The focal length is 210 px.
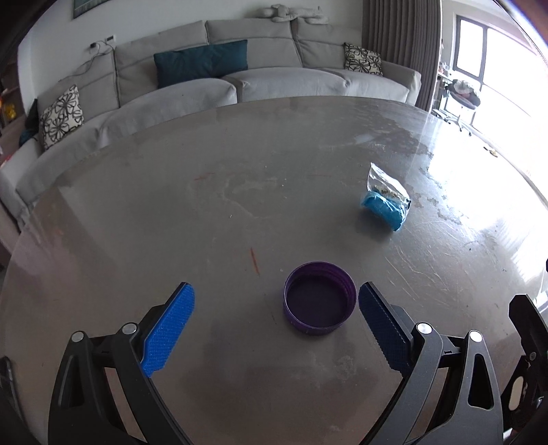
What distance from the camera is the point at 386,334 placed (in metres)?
0.074

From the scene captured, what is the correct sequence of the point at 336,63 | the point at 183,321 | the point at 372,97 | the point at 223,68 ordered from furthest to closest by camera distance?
the point at 336,63
the point at 372,97
the point at 223,68
the point at 183,321

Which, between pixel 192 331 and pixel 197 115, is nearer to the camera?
pixel 192 331

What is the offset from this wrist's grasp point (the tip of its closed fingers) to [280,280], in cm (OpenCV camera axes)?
(0.4, 0.2, 1.6)

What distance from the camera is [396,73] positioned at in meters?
1.276

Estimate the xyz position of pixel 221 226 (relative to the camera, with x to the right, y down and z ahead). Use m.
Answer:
(-0.047, -0.003, 0.181)

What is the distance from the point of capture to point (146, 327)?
68 millimetres

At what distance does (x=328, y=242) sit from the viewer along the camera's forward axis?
0.168 metres

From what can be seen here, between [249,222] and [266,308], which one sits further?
[249,222]

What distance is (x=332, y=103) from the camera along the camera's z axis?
1.478ft

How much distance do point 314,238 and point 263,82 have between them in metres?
1.107

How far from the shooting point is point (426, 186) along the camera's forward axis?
0.222 m

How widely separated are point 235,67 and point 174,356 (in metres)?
1.572

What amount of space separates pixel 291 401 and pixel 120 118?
3.881ft

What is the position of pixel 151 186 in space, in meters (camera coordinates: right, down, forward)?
(-0.155, -0.054, 0.229)

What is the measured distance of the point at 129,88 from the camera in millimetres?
954

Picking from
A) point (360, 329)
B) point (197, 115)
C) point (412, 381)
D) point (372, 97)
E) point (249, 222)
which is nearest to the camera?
point (412, 381)

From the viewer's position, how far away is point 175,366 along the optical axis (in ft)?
0.337

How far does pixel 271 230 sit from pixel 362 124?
32.4 cm

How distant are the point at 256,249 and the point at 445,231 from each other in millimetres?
197

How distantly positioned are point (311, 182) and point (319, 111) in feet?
0.902

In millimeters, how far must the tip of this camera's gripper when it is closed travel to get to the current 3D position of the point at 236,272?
35

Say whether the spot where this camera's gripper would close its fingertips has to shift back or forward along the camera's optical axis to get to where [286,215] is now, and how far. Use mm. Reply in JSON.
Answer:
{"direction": "forward", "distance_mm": 58}

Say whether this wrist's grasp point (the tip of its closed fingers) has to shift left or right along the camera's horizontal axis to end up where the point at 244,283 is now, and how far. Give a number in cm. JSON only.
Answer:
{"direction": "left", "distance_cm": 2.2}

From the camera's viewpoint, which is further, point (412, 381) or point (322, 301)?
point (322, 301)

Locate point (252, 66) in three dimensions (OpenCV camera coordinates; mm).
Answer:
(-165, -1210, 1222)

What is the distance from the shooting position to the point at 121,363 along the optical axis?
45 mm
